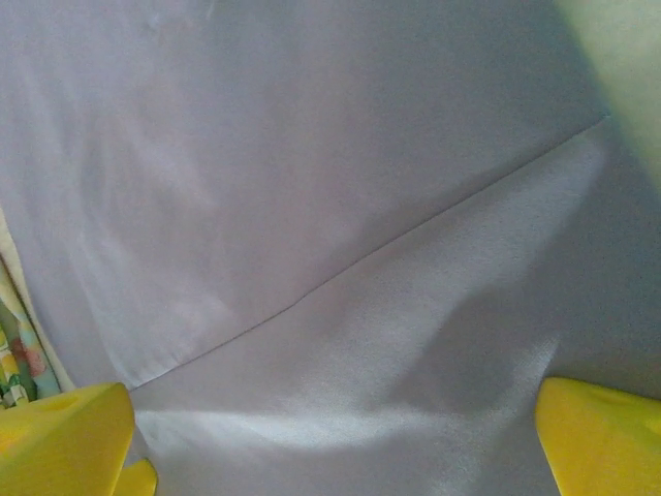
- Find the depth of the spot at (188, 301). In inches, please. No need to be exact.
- The depth is 8 inches.
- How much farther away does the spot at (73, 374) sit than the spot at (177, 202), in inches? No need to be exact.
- Looks like 7 inches.
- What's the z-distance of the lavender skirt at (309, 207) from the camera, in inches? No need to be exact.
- I'd estimate 5 inches.
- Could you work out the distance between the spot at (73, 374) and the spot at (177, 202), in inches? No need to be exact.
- It's about 10 inches.
